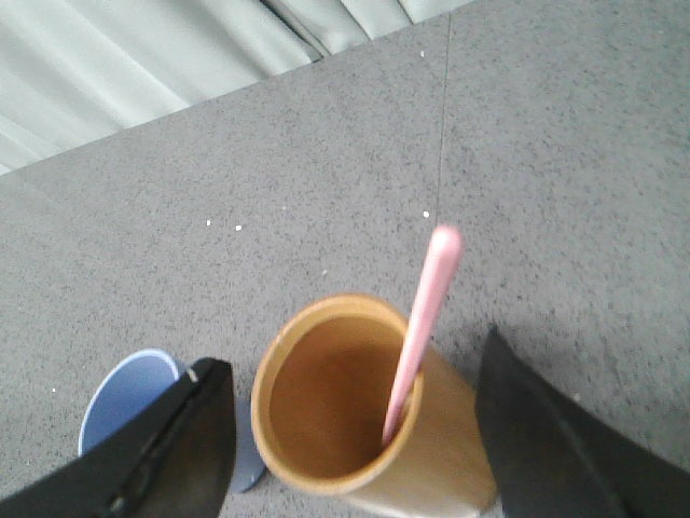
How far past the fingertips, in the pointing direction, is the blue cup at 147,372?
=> 195 millimeters
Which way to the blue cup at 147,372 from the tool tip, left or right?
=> Left
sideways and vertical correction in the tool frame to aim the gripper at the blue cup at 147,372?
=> 130 millimeters to the left, 126 millimeters down
